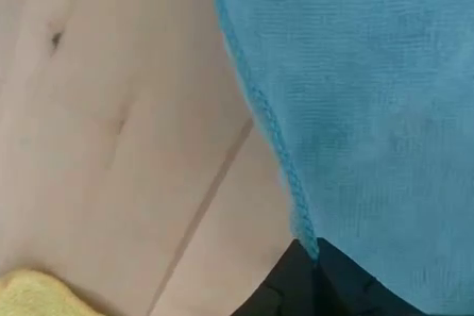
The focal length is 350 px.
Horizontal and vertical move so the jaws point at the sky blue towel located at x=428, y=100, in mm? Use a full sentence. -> The horizontal and vertical correction to target the sky blue towel located at x=428, y=100 is 44 mm to the right and 44 mm up.
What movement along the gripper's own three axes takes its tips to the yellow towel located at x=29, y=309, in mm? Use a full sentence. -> The three-part move needed to put the fingertips on the yellow towel located at x=29, y=309 is 126 mm to the left, 54 mm down and 37 mm forward.
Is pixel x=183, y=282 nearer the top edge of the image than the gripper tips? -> No.
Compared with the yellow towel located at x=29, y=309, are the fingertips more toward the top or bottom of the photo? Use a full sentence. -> The fingertips are closer to the top edge than the yellow towel located at x=29, y=309.
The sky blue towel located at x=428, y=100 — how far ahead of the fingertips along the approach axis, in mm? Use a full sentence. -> The approach-axis offset between the TCP and the sky blue towel located at x=428, y=100 is 26 mm.
